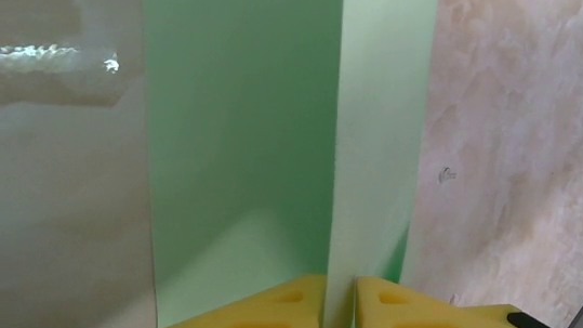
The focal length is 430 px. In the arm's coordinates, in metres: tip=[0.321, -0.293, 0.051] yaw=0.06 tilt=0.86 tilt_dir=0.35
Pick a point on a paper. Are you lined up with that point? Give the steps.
Paper: pixel (381, 93)
Going straight down, the gripper lands at: (249, 244)
Gap right in the picture ≈ 0.053 m
Gap up in the picture ≈ 0.037 m
Picture right, in the arm's axes = (cos(yaw), sin(yaw)) = (cos(0.06), sin(0.06)) = (0.998, 0.060)
Picture up, in the arm's axes = (-sin(yaw), cos(yaw)) = (-0.060, 0.998)
Move = gap right × picture right + gap up × picture up = 0.053 × (0.998, 0.060) + 0.037 × (-0.060, 0.998) = (0.051, 0.040) m
New position = tip + move = (0.321, -0.293) + (0.051, 0.040) = (0.372, -0.253) m
Length of the move = √(0.051² + 0.040²) = 0.065 m
Lined up (within 0.02 m)? 0.065 ≥ 0.02, so no
